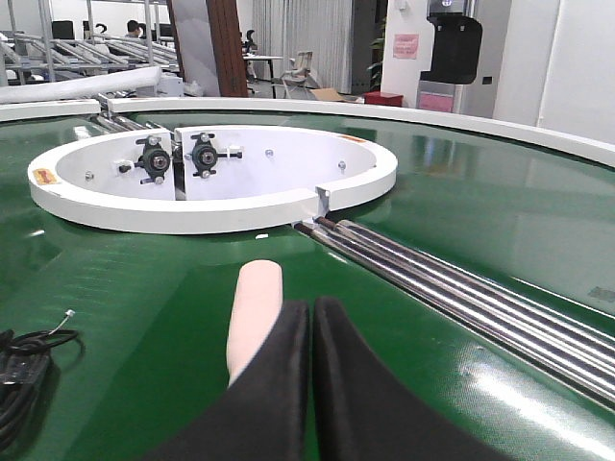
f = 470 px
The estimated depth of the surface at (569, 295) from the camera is 51.5 centimeters.
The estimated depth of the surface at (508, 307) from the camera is 48.4 centimeters.
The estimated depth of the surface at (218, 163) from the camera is 113.4 centimeters.
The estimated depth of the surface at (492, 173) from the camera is 97.4 centimeters.
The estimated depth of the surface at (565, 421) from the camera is 34.1 centimeters.
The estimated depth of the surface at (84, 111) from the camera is 142.0 centimeters.
